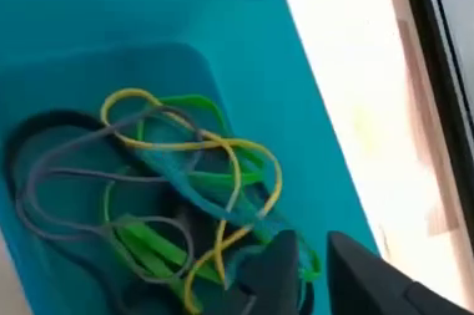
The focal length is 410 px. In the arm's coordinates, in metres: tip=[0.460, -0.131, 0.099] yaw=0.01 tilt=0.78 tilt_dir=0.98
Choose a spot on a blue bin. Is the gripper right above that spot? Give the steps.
Blue bin: at (50, 34)
Spot straight below the gripper: (216, 266)
Error right in the picture ≈ -0.075 m
Error up in the picture ≈ 0.092 m
Picture right, in the arm's axes = (cos(yaw), sin(yaw)) = (cos(0.01), sin(0.01)) = (1.000, 0.010)
Picture up, in the arm's axes = (-sin(yaw), cos(yaw)) = (-0.010, 1.000)
Move = error right × picture right + error up × picture up = -0.075 × (1.000, 0.010) + 0.092 × (-0.010, 1.000) = (-0.076, 0.091) m
Target = tip + move = (0.460, -0.131) + (-0.076, 0.091) = (0.384, -0.040) m
Distance to move = √((-0.076)² + 0.091²) = 0.119 m
Lined up (within 0.02 m)? 0.119 ≥ 0.02, so no
